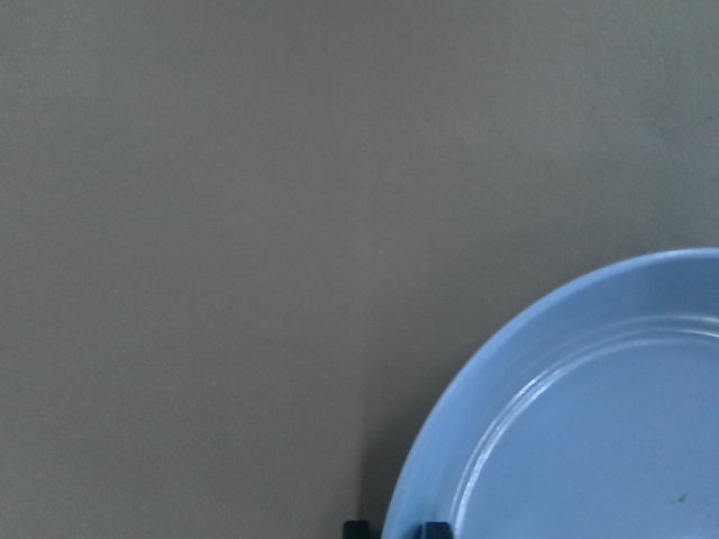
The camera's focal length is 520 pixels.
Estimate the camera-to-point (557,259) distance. roughly 17.9 cm
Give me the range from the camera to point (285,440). roughly 16.1 cm
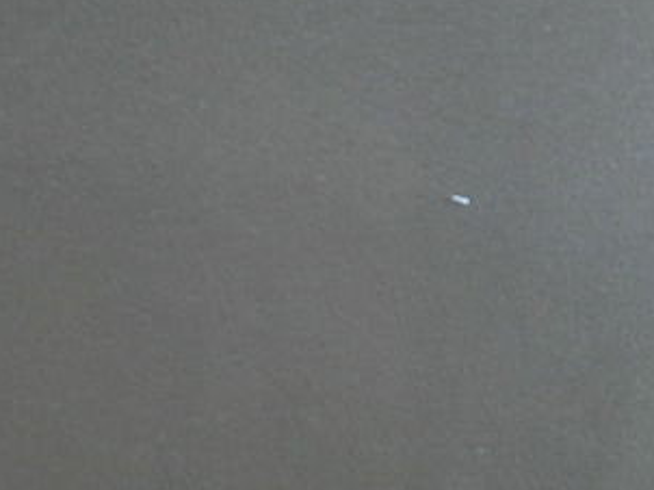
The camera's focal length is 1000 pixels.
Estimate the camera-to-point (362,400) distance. roughly 16.8 cm
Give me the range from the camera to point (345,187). roughly 16.8 cm
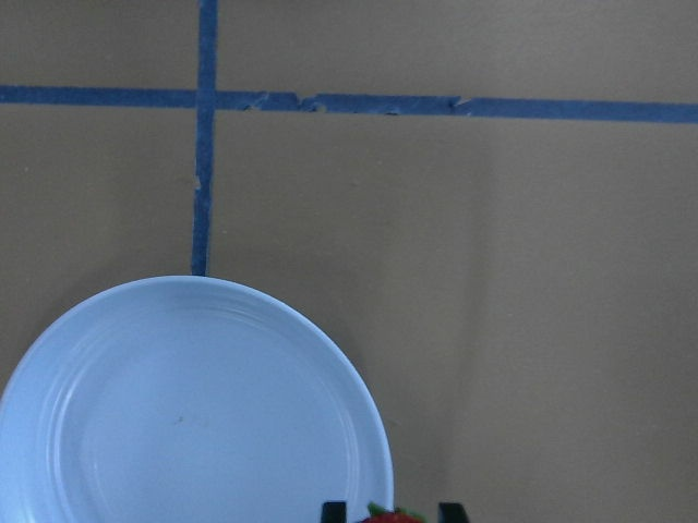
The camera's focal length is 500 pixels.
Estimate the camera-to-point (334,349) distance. roughly 27.4 cm
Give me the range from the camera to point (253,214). roughly 28.5 cm
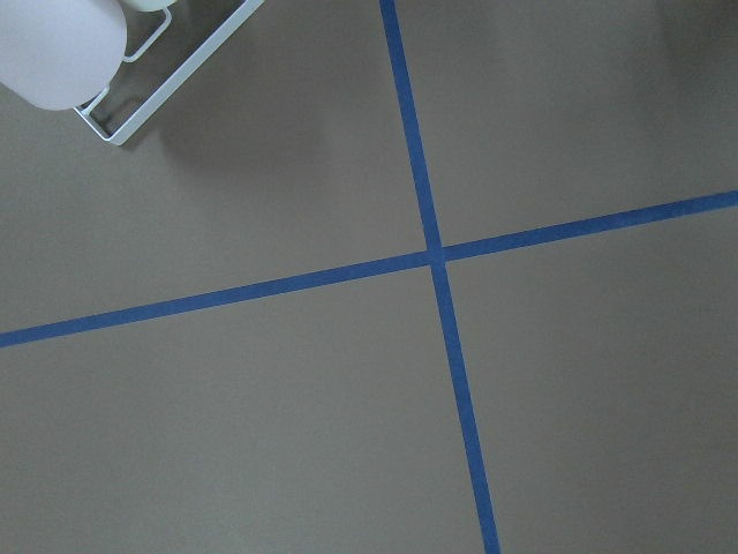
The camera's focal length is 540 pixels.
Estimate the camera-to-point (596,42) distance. roughly 34.9 cm
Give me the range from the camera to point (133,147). roughly 38.2 cm
